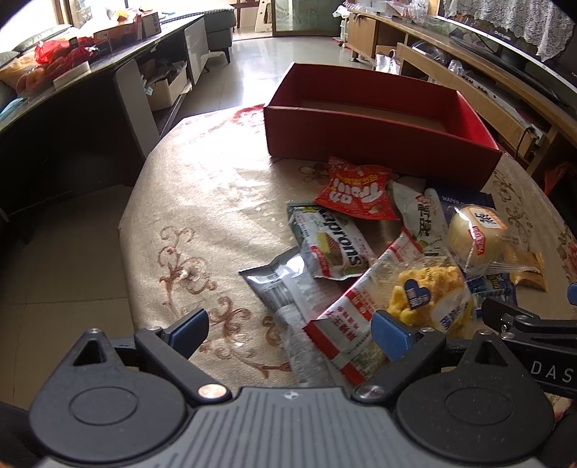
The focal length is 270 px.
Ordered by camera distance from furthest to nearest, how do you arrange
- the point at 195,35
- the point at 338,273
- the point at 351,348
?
the point at 195,35, the point at 338,273, the point at 351,348

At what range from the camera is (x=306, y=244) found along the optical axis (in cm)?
20.2

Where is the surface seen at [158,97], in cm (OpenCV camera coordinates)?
(-42.4, -49.2, 68.1)

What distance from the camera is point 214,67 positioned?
1359mm

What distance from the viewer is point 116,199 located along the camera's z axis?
22.74 inches

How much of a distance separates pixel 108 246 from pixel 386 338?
664 millimetres

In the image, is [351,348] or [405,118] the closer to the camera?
[351,348]

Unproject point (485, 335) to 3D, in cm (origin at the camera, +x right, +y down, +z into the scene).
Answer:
(7.5, 3.3, 8.0)

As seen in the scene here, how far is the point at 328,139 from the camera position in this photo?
274 mm

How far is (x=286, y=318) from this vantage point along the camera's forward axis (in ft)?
0.581

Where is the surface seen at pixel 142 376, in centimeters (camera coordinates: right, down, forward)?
(-4.1, 3.5, 6.0)

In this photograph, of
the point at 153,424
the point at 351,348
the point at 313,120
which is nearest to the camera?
the point at 153,424

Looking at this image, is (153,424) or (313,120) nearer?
(153,424)

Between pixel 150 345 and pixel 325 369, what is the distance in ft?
0.392

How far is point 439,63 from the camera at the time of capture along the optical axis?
22.23 inches

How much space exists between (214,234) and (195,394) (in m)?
0.200

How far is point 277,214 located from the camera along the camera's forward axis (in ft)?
0.851

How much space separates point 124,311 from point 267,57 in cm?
172.8

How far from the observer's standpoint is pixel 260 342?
0.629 feet

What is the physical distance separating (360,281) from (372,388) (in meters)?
0.129

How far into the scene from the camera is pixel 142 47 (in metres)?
0.405
